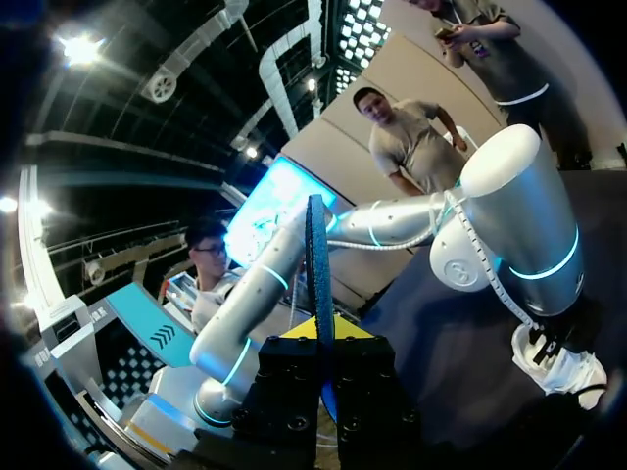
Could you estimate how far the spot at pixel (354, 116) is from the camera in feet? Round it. ~7 ft
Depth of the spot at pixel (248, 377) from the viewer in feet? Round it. ~1 ft
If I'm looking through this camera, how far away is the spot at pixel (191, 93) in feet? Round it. ~9 ft
